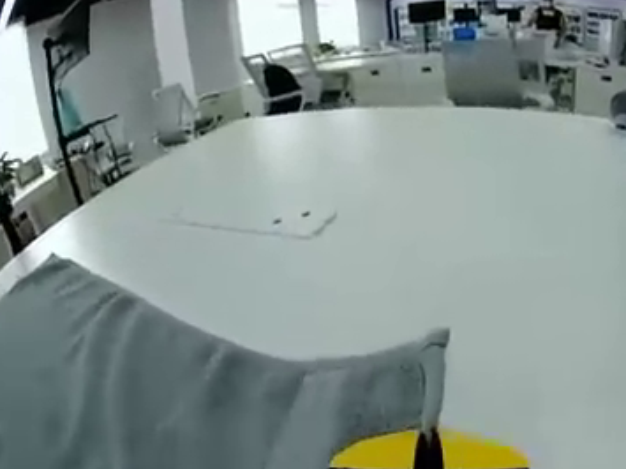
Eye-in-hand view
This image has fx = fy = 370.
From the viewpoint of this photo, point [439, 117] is 0.71 m away.
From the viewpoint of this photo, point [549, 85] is 1.90 m away.
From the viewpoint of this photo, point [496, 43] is 1.84 m away.
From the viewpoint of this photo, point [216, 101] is 3.85 m away.
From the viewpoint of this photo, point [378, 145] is 0.60 m away.
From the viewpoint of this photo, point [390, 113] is 0.81 m away.
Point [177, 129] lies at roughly 3.15 m from the camera.
